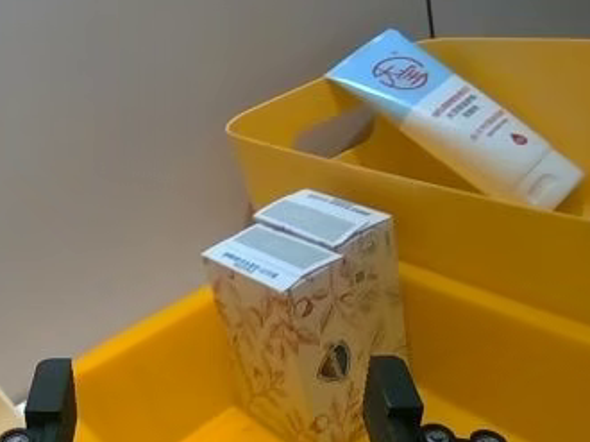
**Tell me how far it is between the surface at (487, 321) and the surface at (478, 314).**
0.5cm

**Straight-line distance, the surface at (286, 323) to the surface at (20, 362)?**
21.8cm

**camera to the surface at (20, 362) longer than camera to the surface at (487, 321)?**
Yes

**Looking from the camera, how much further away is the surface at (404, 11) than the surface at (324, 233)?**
25.2cm

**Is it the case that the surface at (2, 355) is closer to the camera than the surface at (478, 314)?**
No

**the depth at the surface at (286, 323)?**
30.1cm

